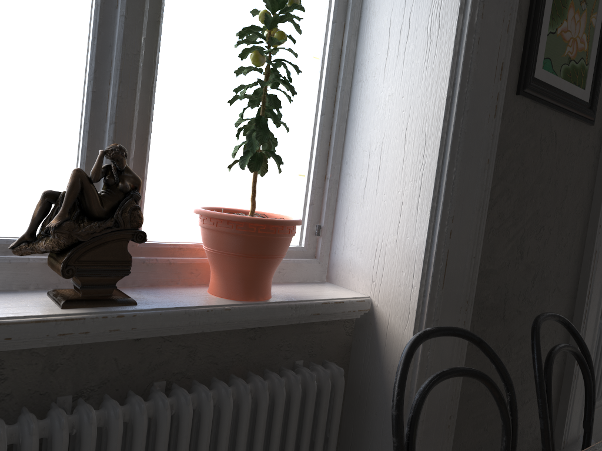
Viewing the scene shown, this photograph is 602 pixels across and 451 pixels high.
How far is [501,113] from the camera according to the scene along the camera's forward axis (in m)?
1.43

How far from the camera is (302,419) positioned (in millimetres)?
1350

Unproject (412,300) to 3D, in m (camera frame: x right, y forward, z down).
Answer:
(0.24, 1.38, 0.20)

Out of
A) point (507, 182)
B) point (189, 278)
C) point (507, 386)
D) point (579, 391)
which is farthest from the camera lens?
point (579, 391)

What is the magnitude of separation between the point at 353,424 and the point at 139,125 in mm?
1012

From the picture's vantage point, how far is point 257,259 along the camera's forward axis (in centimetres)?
122

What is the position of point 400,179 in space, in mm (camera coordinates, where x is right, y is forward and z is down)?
(210, 1430, -125)

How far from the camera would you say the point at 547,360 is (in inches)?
55.7

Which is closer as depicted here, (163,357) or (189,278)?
(163,357)

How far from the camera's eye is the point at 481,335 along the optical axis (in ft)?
5.22

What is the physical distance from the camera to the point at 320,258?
63.9 inches

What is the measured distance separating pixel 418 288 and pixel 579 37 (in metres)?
1.05

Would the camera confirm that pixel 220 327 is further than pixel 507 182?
No

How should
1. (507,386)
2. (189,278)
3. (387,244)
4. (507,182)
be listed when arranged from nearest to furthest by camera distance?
(507,386) → (189,278) → (387,244) → (507,182)

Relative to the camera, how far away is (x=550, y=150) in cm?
171

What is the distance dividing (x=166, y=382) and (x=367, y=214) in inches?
27.9

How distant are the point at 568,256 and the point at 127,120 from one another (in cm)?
156

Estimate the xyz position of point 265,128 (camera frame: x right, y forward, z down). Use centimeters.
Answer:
(-14, 127, -24)

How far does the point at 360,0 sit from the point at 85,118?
34.9 inches

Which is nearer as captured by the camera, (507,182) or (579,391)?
(507,182)

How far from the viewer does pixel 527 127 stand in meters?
1.60

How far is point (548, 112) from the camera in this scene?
5.46 feet

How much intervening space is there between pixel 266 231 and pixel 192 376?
380mm
